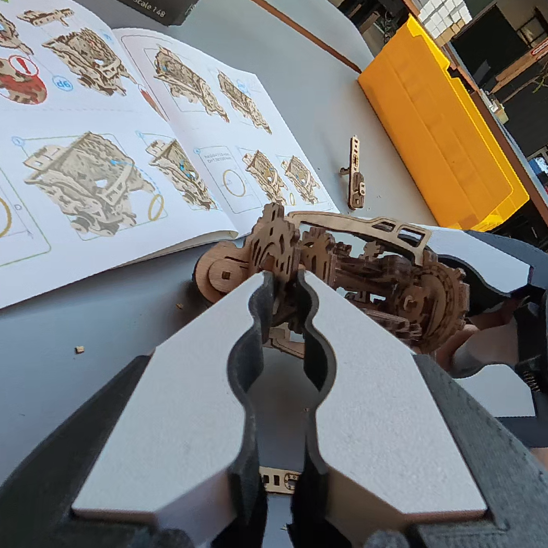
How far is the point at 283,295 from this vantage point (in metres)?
0.147

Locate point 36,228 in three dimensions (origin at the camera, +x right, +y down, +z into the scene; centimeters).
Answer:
(-8.4, -1.5, 15.7)

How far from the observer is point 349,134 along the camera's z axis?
501 mm

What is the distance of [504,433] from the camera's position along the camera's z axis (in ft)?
0.237

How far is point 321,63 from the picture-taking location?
56.2 cm

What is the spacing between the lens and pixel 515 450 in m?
0.069

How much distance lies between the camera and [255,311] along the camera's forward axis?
0.376 feet

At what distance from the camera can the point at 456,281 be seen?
0.570ft

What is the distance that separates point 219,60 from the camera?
1.153 ft

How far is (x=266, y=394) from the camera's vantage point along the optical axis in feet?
0.667
